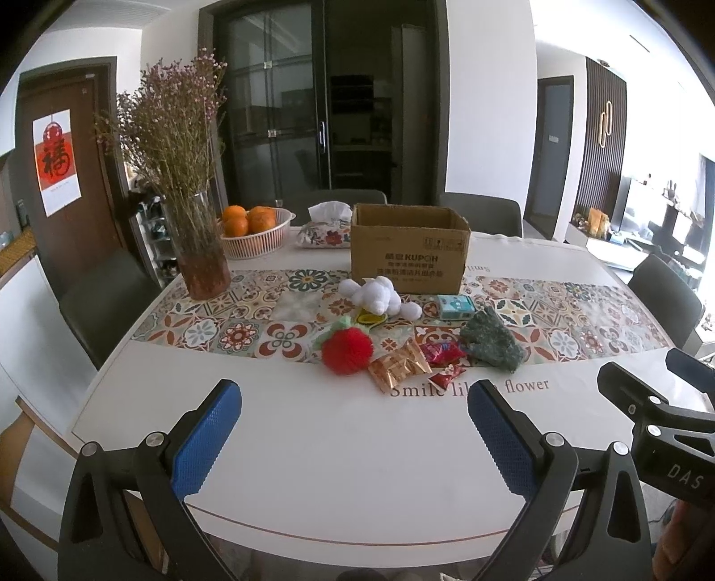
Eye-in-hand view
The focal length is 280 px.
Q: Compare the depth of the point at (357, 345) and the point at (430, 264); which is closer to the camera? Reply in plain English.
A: Checking the point at (357, 345) against the point at (430, 264), the one with less depth is the point at (357, 345).
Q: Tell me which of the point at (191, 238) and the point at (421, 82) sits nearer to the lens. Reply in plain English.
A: Of the point at (191, 238) and the point at (421, 82), the lower depth value goes to the point at (191, 238).
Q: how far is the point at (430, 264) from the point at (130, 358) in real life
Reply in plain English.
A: From the point at (130, 358) to the point at (430, 264) it is 0.652 meters.
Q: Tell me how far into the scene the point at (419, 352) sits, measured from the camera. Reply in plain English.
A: The picture puts the point at (419, 352) at a depth of 0.401 meters.
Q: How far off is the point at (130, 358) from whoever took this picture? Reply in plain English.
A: In camera coordinates, the point at (130, 358) has a depth of 0.424 meters.
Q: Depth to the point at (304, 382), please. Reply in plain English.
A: In this image, the depth of the point at (304, 382) is roughly 0.401 meters.
